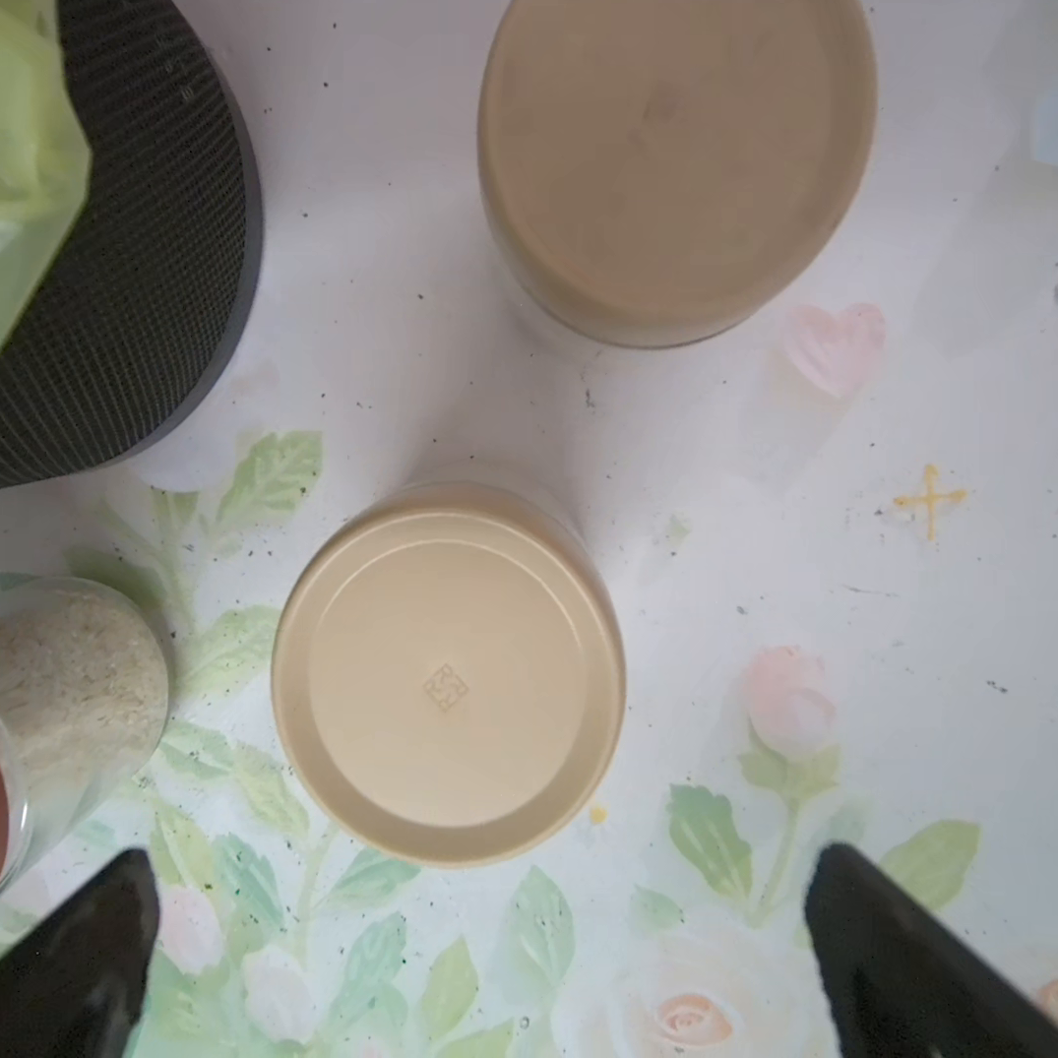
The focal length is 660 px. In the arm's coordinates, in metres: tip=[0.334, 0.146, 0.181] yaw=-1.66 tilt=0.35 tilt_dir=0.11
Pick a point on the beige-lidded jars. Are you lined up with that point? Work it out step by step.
Beige-lidded jars: pixel (446, 676)
Where the gripper would land: (507, 694)
Error right in the image ~ -0.014 m
Error up in the image ~ 0.004 m
Image right, in the arm's axes = (cos(yaw), sin(yaw)) = (cos(-1.66), sin(-1.66)) = (-0.089, -0.996)
Image up, in the arm's axes = (-sin(yaw), cos(yaw)) = (0.996, -0.089)
Move = error right * image right + error up * image up = -0.014 * (-0.089, -0.996) + 0.004 * (0.996, -0.089) = (0.005, 0.014) m
Target = tip + move = (0.334, 0.146) + (0.005, 0.014) = (0.339, 0.160) m
Distance to move = sqrt(0.005**2 + 0.014**2) = 0.015 m
Lined up (within 0.02 m)? 0.015 < 0.02, so yes
